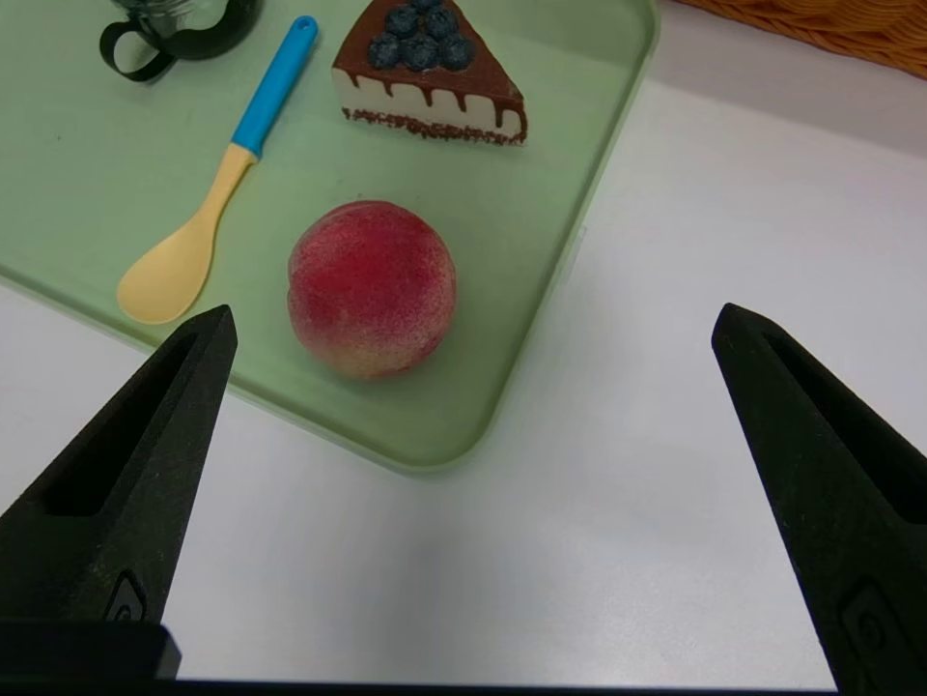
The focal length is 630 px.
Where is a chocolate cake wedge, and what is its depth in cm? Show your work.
Location: (427, 81)
Opposite edges: (335, 58), (508, 76)
Size in pixels = sqrt((508 - 335)**2 + (76 - 58)**2) = 174 px
Actual size ~ 8.0 cm
Depth = focal length * actual size / size in pixels = 630 * 8.0 / 174 = 29.0 cm
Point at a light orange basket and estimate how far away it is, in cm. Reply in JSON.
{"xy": [885, 43], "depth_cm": 28.3}
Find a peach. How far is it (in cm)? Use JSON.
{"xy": [373, 287], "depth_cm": 23.6}
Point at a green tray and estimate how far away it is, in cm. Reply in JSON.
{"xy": [37, 192], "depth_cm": 35.0}
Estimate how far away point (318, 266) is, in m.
0.24
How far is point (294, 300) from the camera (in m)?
0.24
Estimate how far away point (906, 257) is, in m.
0.28
